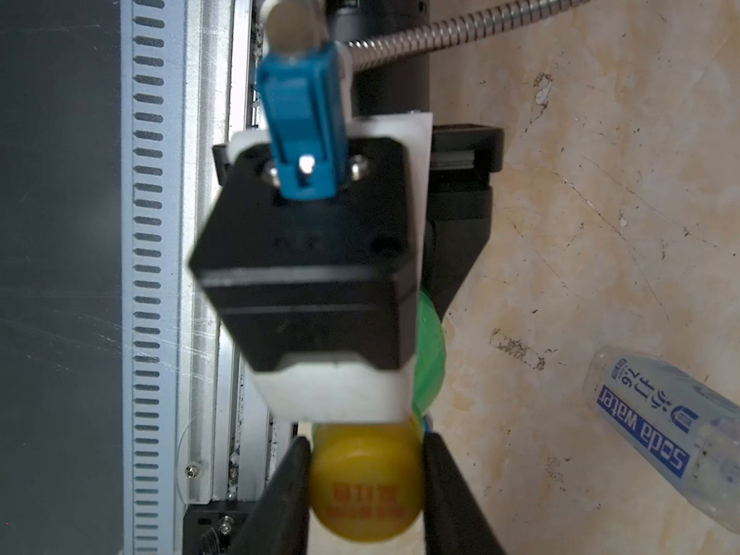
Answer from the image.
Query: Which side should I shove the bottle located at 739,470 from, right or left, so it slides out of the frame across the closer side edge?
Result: Left.
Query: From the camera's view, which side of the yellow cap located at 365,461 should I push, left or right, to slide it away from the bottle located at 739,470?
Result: Right.
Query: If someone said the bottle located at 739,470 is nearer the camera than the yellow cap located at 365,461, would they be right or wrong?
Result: Wrong.
